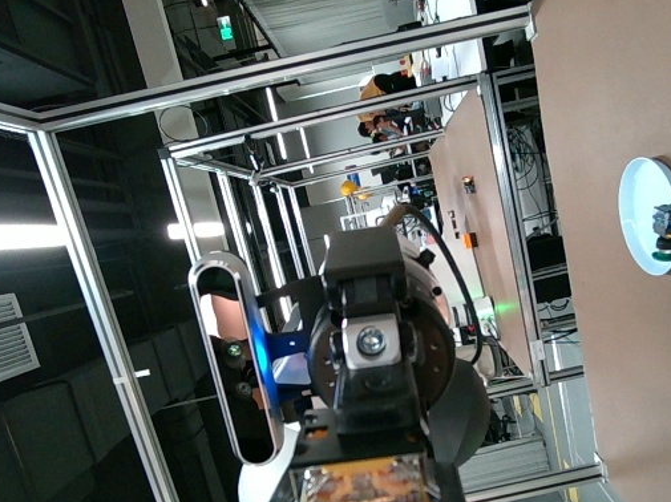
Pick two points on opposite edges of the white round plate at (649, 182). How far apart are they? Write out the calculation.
Physical size ~ 17.8 cm
Edge pixels: (646, 158), (662, 274)
Apparent size = sqrt((662 - 646)**2 + (274 - 158)**2) = 117 px
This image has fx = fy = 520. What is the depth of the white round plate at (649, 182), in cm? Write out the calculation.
Depth = focal length * physical size / apparent size = 520 * 17.8 / 117 = 79.1 cm
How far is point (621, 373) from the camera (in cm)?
109.7
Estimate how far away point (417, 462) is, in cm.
13.7
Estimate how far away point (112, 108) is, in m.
1.17
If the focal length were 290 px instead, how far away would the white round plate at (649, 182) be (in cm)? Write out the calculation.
Depth = focal length * physical size / apparent size = 290 * 17.8 / 117 = 44.1 cm
